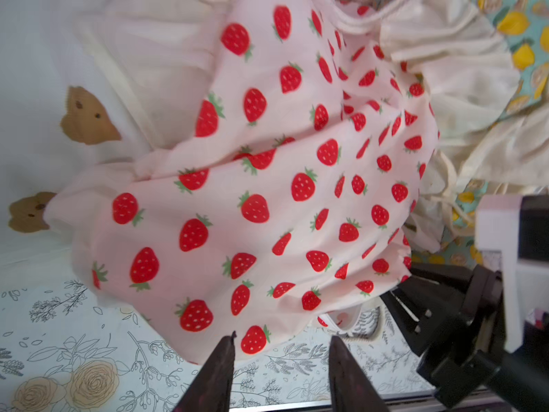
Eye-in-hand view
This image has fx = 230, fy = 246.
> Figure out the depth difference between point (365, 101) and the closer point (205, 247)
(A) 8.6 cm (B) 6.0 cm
B
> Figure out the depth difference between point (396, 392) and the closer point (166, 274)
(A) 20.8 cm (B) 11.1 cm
A
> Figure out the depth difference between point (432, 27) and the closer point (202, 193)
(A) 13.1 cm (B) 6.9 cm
B
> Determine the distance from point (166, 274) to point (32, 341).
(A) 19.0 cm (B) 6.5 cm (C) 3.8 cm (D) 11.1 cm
A
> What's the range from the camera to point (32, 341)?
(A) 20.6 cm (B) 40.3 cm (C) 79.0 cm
A
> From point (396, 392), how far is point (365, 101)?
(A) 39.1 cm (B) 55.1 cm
A
